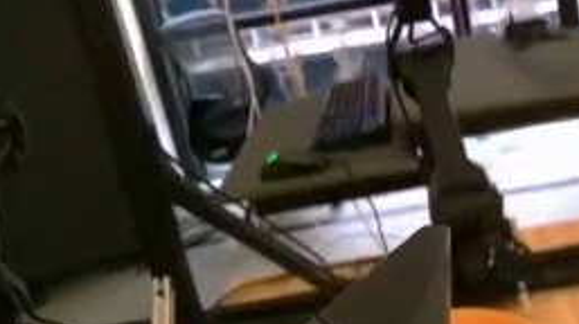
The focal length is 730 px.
- Distance of the surface at (330, 273) from the lens (cm)?
- Close to 93.0 cm.
- For my depth test, please say which of the surface at (73, 46) and the surface at (88, 3) is the farther object.
- That would be the surface at (73, 46).
- What's the depth of the surface at (566, 295) in this frame (cm)?
- 86.7 cm.
- Let me know the depth of the surface at (190, 217). (in cm)
- It's about 97.6 cm away.
- camera to the surface at (82, 12) distance pls
(in cm)
- The surface at (82, 12) sits about 85.0 cm away.
- In this image, is the surface at (84, 219) over 800 cm away from the camera? Answer yes or no.
- No.
